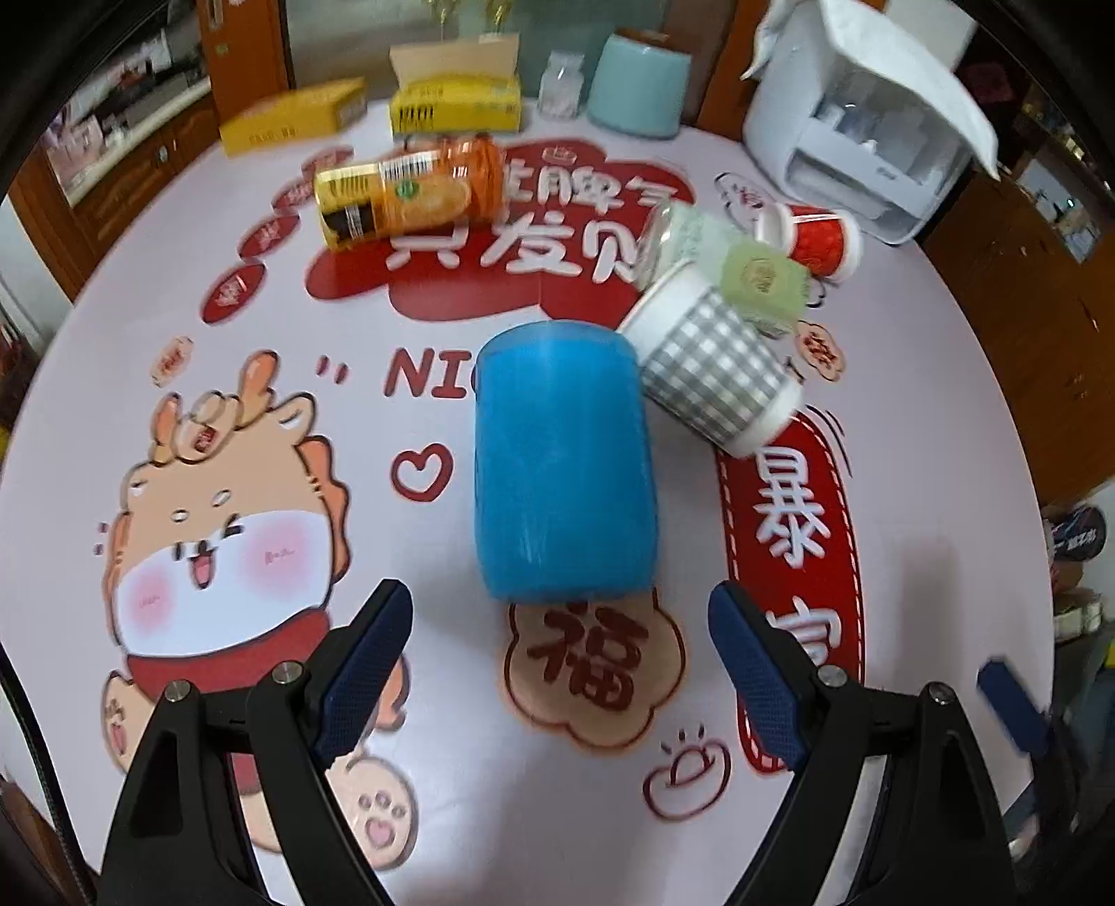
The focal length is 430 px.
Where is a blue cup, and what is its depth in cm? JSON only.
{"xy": [566, 511], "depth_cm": 14.1}
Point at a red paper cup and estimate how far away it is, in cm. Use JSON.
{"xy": [822, 240], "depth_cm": 26.3}
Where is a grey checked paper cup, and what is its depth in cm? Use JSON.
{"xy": [706, 366], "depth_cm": 17.2}
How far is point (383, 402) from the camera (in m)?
0.208
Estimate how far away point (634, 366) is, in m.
0.171
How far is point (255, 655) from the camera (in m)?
0.150
